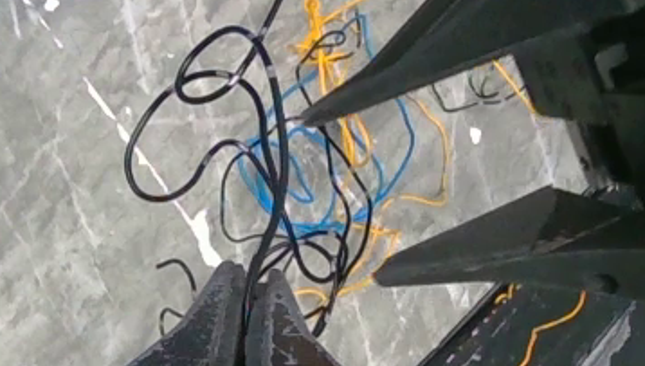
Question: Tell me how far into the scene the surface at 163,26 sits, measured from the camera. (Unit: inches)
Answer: 15.2 in, roughly.

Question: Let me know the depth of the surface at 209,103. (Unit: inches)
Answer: 15.3 in from the camera.

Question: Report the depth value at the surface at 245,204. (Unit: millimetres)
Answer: 388 mm.

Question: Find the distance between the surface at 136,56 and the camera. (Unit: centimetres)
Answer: Roughly 37.6 cm.

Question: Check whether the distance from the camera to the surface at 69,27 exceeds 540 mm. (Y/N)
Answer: N

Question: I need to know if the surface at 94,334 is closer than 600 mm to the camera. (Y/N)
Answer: Y

